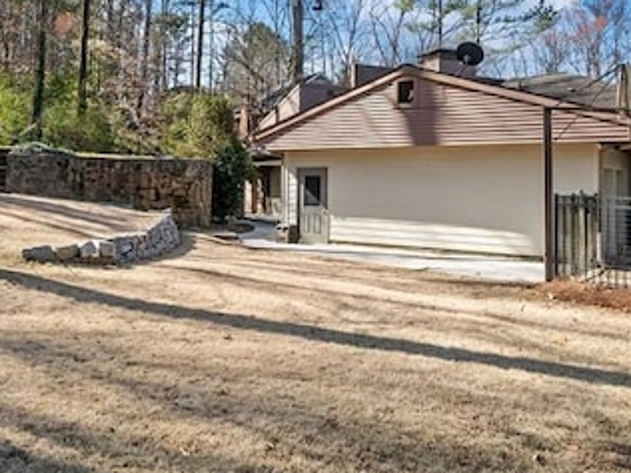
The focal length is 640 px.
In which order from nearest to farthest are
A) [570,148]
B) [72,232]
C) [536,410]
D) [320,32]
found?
[536,410] → [72,232] → [570,148] → [320,32]

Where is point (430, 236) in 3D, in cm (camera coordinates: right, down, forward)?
(236, -6, 1407)

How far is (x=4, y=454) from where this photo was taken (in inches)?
105

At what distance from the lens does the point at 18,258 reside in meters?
6.60

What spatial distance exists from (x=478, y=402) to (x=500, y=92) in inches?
377

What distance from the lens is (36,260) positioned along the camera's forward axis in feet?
22.1

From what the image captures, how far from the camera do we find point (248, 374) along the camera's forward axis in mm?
4075

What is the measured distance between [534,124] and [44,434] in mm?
11109

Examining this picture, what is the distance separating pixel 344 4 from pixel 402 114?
19.7 m

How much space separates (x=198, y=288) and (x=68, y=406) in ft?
11.4

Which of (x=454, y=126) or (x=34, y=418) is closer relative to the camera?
(x=34, y=418)

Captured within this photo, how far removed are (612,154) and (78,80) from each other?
13.0 metres

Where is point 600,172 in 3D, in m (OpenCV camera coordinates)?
(5.12, -1.24, 12.44)

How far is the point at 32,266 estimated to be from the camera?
6.49 meters

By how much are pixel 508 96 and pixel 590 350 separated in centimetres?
771

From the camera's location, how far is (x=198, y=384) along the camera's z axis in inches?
149

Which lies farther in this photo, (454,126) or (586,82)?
(586,82)

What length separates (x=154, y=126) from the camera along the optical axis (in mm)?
19190

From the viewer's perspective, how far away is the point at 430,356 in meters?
4.93

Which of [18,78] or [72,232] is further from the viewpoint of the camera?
[18,78]

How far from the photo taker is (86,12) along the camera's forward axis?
636 inches

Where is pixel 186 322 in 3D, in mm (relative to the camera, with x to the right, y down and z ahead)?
(-1068, 689, 5204)

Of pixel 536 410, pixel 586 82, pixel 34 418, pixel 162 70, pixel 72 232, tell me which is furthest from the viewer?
pixel 162 70
